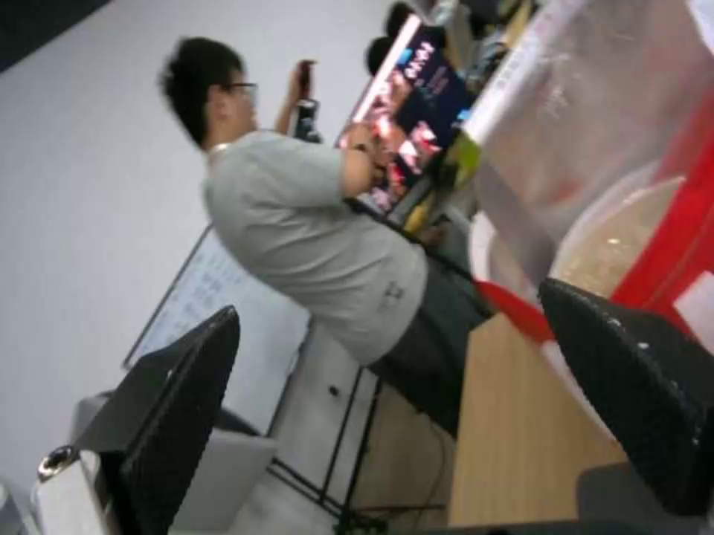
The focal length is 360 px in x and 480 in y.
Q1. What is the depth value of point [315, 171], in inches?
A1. It's about 34.5 in away.

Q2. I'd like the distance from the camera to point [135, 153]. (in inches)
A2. It's roughly 108.6 in from the lens.

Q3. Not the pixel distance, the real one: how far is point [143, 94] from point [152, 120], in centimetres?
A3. About 19.4 cm, straight-line.

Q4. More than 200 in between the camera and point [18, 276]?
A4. no

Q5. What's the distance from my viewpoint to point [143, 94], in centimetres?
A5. It's about 291.1 cm away.

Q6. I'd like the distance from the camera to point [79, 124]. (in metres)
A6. It's about 2.651 m away.

